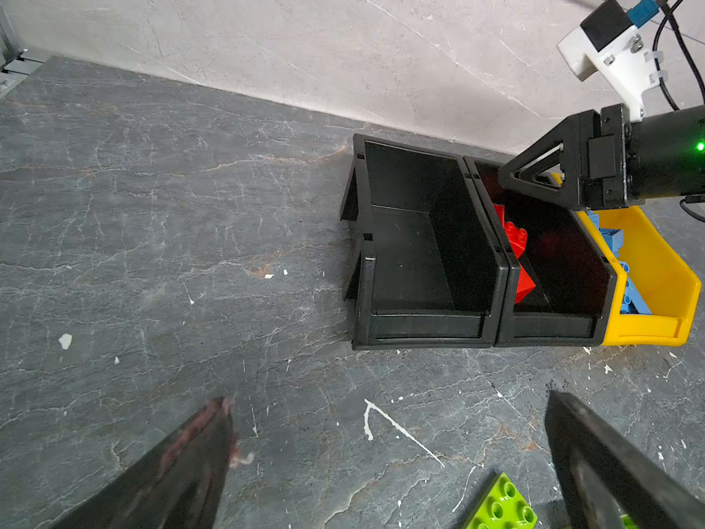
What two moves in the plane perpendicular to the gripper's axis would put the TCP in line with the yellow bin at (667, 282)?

30.7 centimetres to the right and 11.6 centimetres down

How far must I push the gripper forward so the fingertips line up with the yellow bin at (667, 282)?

23.3 centimetres

